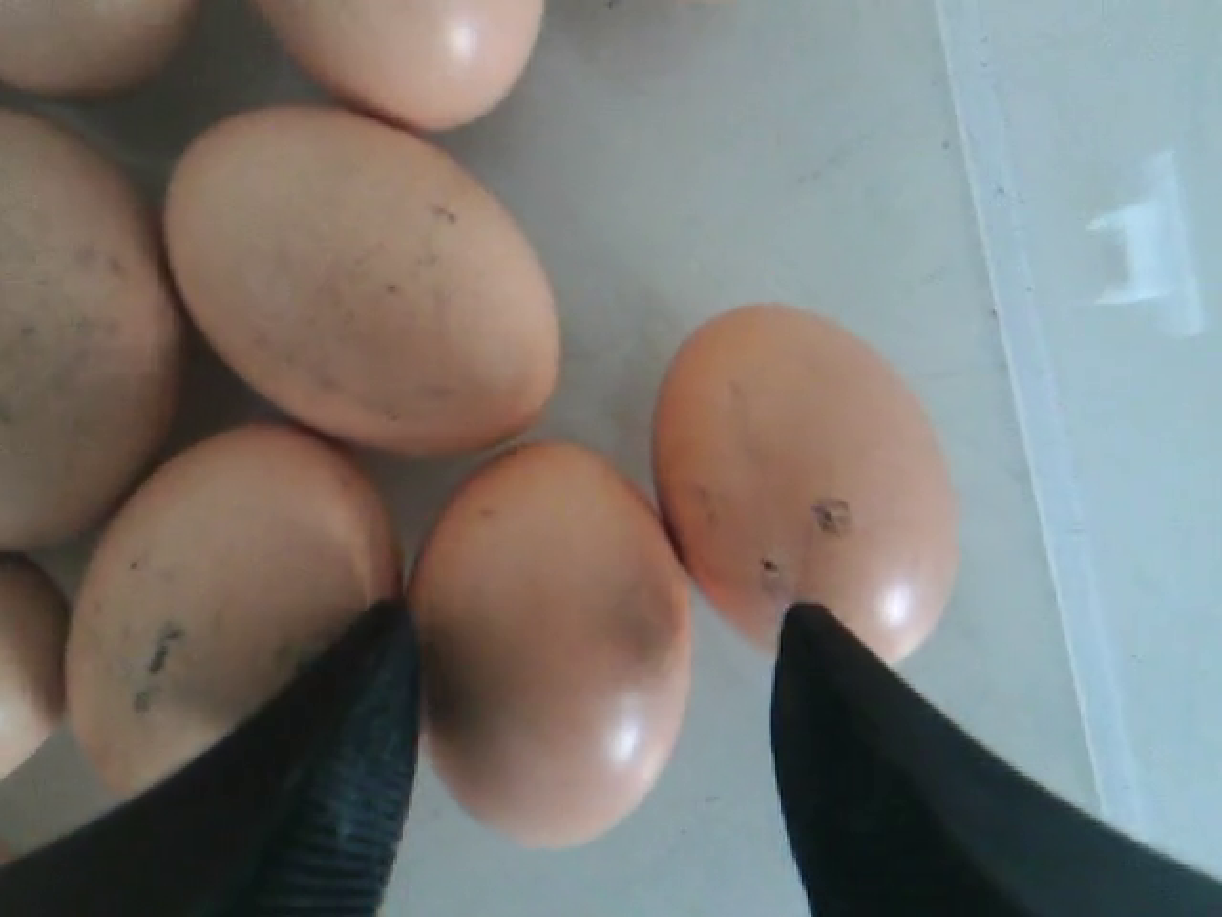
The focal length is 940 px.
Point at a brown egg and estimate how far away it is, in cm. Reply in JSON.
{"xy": [554, 640], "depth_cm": 12.5}
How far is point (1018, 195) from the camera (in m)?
0.177
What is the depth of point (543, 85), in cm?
16.1
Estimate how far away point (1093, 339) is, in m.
0.181
